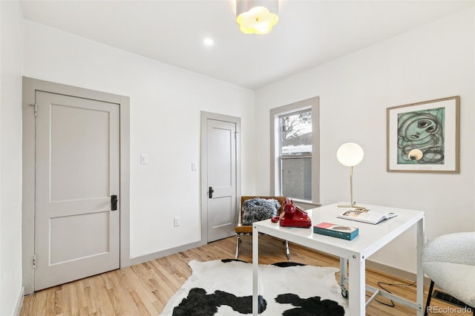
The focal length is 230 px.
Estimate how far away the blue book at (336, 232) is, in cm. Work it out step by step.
Opposite edges: (313, 227), (358, 235)
Actual size parallel to the image plane ≈ 26.6 cm
Apparent size = √((358 − 313)² + (235 − 227)²) = 46 px
Depth = focal length × actual size ÷ apparent size = 230 × 26.6 ÷ 46 = 133.0 cm
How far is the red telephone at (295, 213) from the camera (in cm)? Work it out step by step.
Opposite edges: (279, 219), (311, 219)
Actual size parallel to the image plane ≈ 21.6 cm
Apparent size = 311 − 279 = 32 px
Depth = focal length × actual size ÷ apparent size = 230 × 21.6 ÷ 32 = 155.2 cm
